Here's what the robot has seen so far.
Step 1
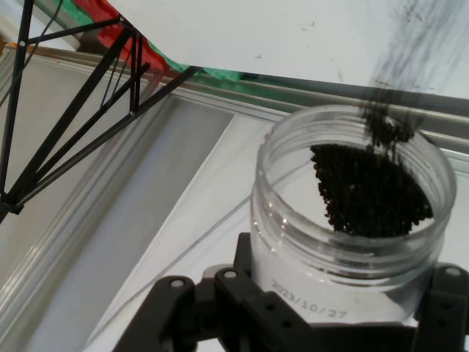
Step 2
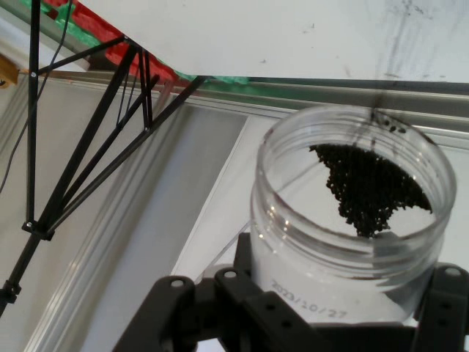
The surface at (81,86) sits 191 cm from the camera.
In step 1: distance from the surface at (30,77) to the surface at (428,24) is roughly 212 cm
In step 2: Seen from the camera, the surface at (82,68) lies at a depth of 130 cm.
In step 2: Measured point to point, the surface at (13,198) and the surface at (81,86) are 57 cm apart.
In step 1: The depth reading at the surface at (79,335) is 95 cm.
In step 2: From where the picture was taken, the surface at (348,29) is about 42 cm away.
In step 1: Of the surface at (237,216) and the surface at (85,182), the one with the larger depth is the surface at (85,182).
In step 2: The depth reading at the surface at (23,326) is 129 cm.
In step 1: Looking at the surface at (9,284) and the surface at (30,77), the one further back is the surface at (30,77).
